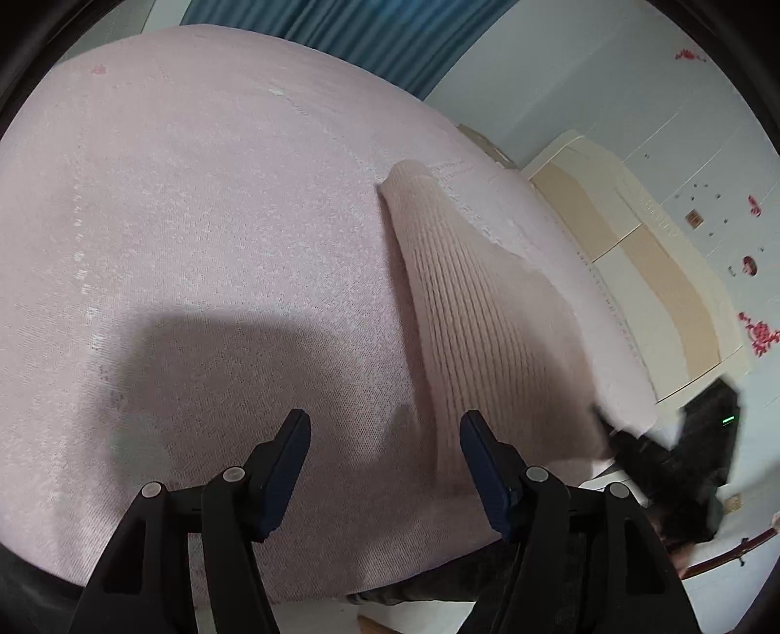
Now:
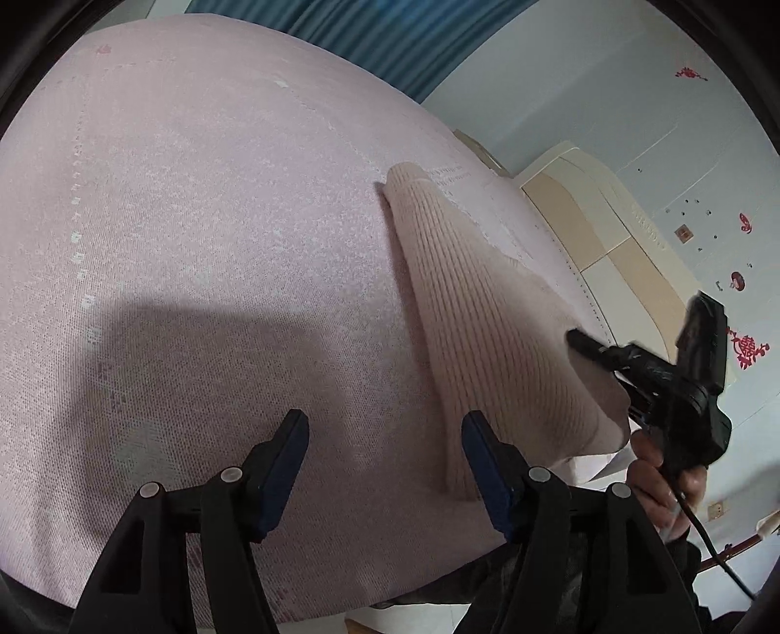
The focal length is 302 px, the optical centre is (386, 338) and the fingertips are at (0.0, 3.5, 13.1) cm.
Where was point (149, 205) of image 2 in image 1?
[145, 222]
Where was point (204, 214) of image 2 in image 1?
[195, 227]
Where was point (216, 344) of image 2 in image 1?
[207, 346]
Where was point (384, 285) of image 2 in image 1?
[372, 284]
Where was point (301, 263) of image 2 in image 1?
[287, 266]
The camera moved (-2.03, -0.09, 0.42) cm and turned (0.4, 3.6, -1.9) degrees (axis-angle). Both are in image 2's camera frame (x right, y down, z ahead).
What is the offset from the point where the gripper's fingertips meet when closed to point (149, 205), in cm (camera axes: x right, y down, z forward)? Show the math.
Same point in image 1: (145, 222)
Lens distortion: too large to triangulate
Depth by eye ≈ 11.8 cm
Right of the camera ≈ -13.3 cm
Down from the camera ≈ -7.5 cm
From the fingertips = (right, down, depth) − fingertips = (-13.3, -7.5, 11.8) − (0.0, 3.5, 13.1) = (-13.3, -11.0, -1.3) cm
Would the fingertips close on that exact spot? no
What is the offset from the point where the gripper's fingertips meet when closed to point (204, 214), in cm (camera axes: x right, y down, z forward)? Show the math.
Same point in image 1: (195, 227)
Lens distortion: too large to triangulate
Depth by eye ≈ 13.9 cm
Right of the camera ≈ -10.4 cm
Down from the camera ≈ -7.1 cm
From the fingertips = (right, down, depth) − fingertips = (-10.4, -7.1, 13.9) − (0.0, 3.5, 13.1) = (-10.4, -10.6, 0.8) cm
Would the fingertips close on that exact spot? no
